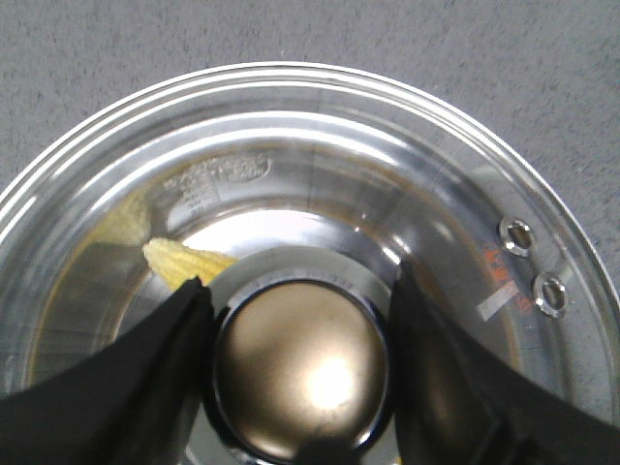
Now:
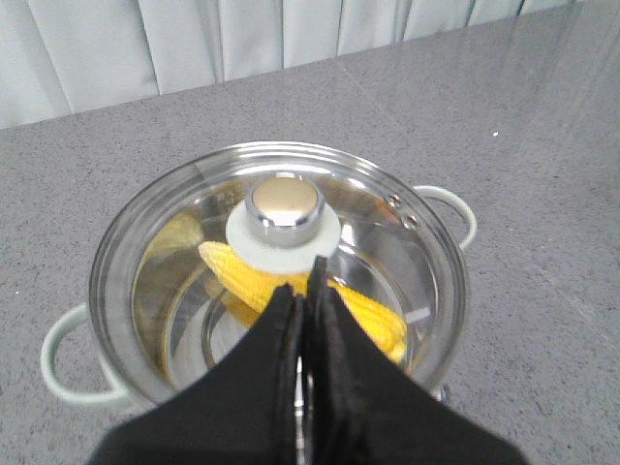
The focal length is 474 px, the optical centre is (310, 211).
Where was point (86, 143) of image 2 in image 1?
out of view
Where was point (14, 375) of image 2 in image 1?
out of view
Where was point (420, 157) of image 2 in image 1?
[462, 47]
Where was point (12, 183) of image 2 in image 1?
out of view
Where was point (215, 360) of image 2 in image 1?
hidden
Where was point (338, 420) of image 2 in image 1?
on the gripper
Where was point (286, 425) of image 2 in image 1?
on the gripper
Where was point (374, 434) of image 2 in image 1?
on the gripper
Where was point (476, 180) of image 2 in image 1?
[537, 87]
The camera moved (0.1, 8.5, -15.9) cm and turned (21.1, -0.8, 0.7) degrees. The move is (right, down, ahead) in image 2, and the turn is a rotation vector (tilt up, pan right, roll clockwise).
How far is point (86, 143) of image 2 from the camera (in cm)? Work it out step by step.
Match in image 1: out of view, so can't triangulate
Depth: about 61.2 cm
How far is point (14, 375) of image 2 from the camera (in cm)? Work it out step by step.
Match in image 1: out of view, so can't triangulate
Depth: about 40.0 cm
